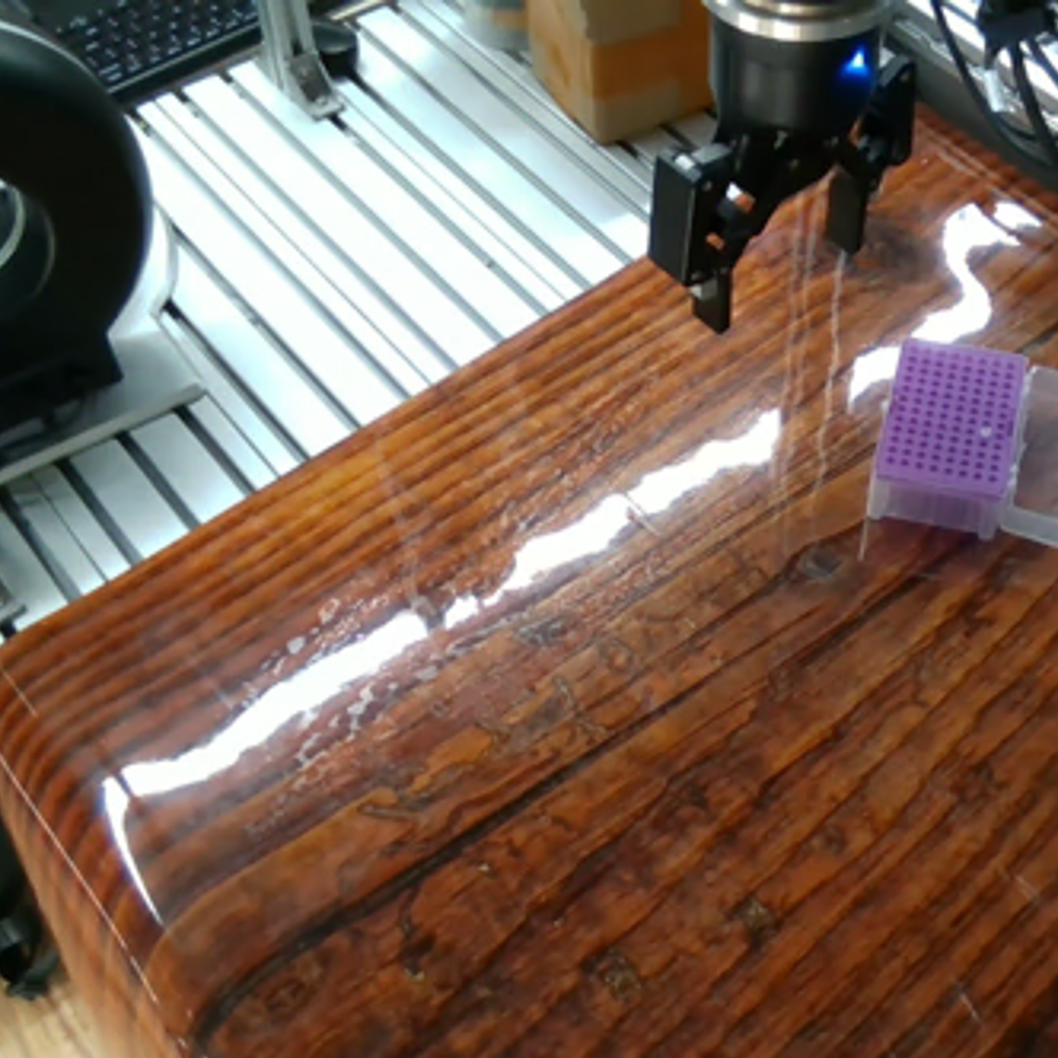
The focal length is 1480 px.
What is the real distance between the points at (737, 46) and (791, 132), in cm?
5.7
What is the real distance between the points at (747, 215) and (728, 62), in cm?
7.1
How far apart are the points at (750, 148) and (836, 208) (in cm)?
11.2
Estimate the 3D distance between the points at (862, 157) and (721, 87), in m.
0.091
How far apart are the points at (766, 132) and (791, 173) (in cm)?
2.4
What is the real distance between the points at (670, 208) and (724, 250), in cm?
3.7
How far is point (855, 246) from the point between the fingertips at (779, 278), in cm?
4.4
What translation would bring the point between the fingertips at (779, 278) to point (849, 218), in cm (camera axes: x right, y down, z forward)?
3.5, -3.1, 0.1
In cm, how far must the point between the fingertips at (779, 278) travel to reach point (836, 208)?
4.7
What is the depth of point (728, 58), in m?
0.621
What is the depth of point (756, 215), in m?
0.669
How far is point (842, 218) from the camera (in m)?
0.749
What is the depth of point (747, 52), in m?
0.610
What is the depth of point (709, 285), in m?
0.694
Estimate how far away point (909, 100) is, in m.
0.701
